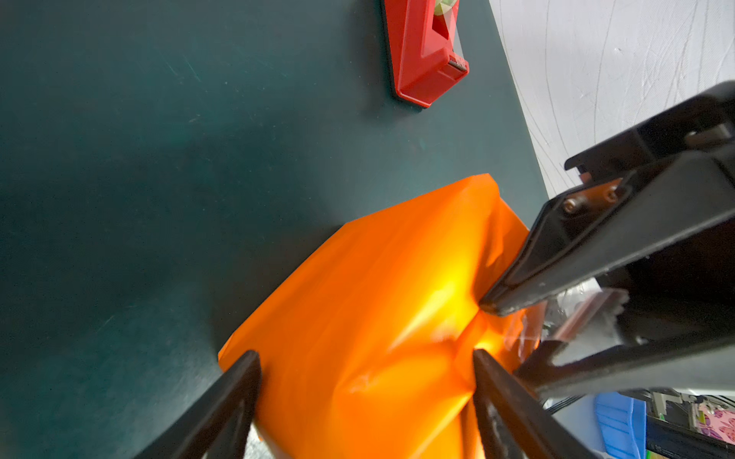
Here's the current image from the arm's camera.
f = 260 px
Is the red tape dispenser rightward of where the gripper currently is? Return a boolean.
True
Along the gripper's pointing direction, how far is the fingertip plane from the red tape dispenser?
Approx. 9.5 inches.
